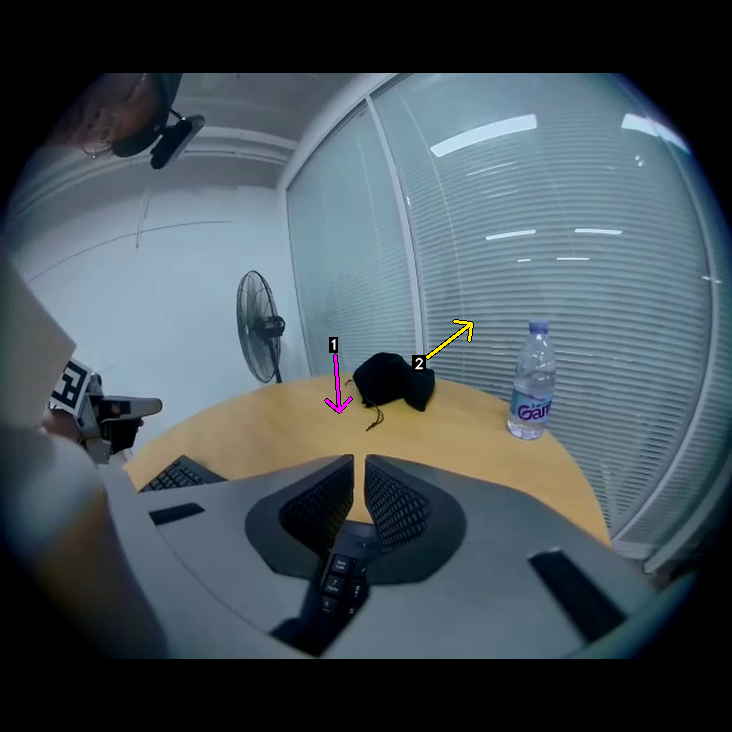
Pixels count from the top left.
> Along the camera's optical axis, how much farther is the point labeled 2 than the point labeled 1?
approx. 0.102 m
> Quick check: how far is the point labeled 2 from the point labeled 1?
approx. 0.496 m
